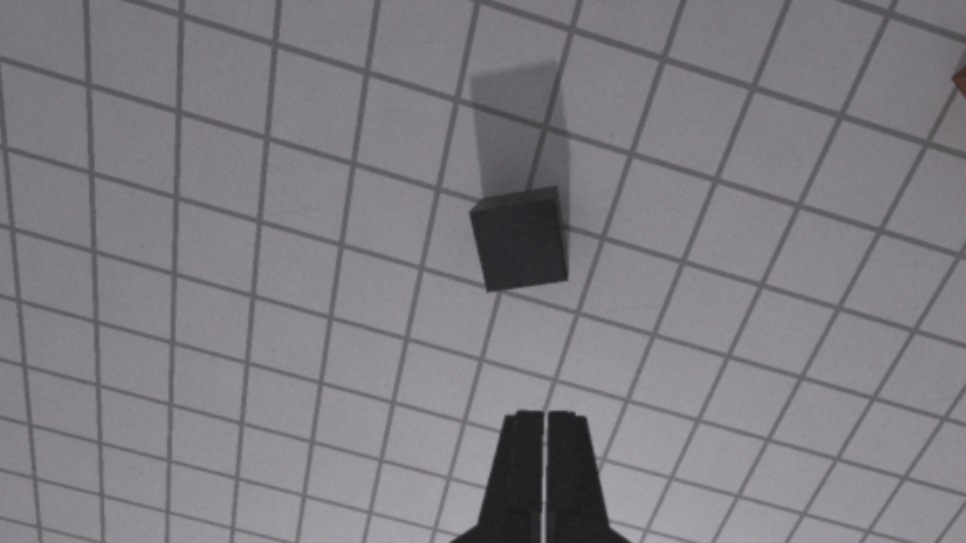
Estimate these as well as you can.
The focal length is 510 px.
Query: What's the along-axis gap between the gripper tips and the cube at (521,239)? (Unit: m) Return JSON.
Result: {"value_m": 0.131}
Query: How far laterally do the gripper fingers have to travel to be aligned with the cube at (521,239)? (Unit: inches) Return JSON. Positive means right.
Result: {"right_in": -0.5}
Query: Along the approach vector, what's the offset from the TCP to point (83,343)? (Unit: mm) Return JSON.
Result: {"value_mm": 179}
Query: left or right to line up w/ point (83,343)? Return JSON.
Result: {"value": "left"}
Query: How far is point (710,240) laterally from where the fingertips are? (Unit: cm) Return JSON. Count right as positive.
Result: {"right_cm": 8.5}
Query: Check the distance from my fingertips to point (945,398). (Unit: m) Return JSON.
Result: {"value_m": 0.291}
